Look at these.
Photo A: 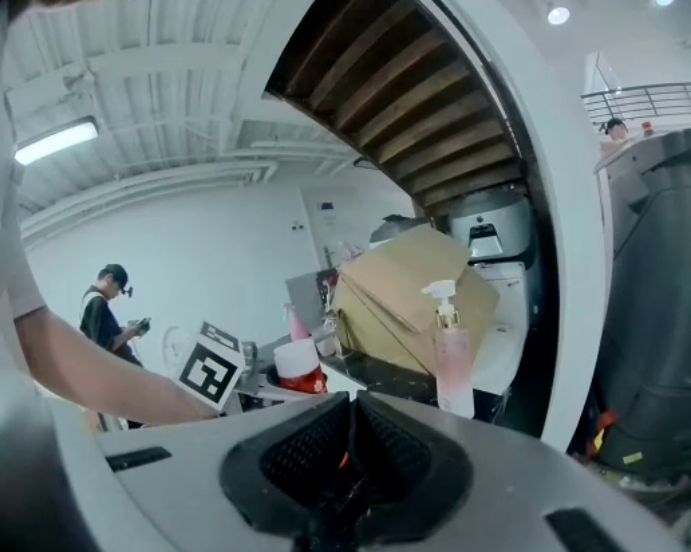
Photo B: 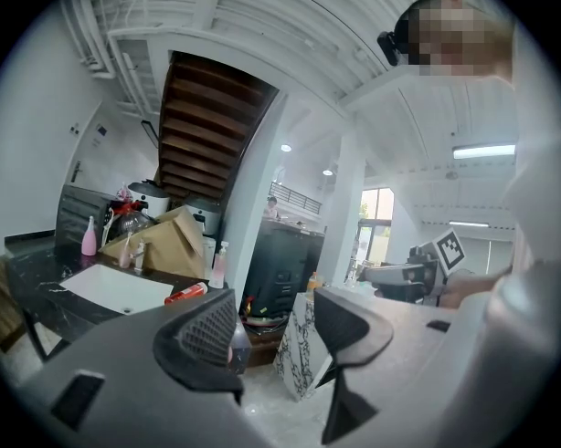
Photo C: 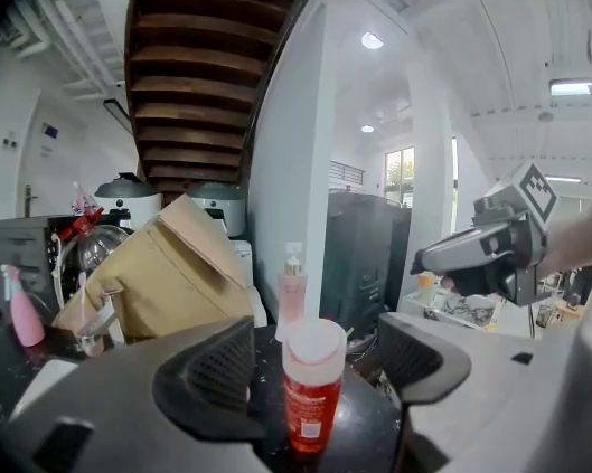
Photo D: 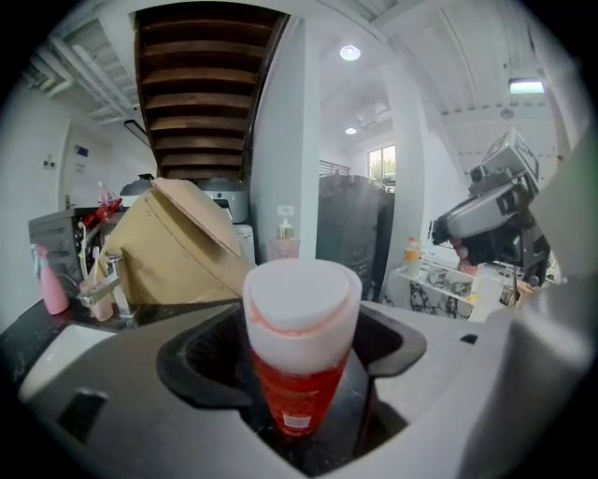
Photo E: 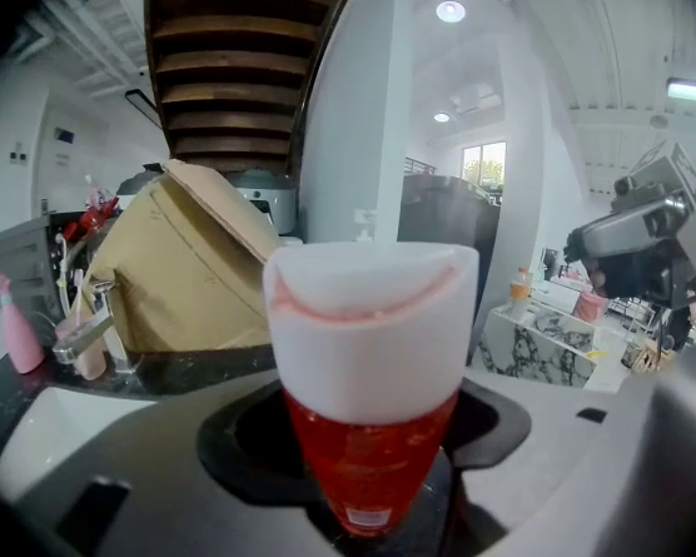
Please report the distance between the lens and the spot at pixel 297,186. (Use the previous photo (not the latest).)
670 millimetres.

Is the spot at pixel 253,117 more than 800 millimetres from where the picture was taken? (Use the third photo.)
Yes.

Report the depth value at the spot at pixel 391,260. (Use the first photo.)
581 millimetres.

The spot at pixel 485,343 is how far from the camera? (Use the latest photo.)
674 millimetres.

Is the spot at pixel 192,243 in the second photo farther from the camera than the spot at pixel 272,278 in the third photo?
No.

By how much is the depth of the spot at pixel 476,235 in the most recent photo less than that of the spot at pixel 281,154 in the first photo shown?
1201 millimetres.

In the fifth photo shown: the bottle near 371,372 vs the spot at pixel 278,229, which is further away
The spot at pixel 278,229.

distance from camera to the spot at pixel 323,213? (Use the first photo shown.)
3120 millimetres.

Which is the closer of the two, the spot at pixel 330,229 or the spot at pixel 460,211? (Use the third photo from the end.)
The spot at pixel 330,229.

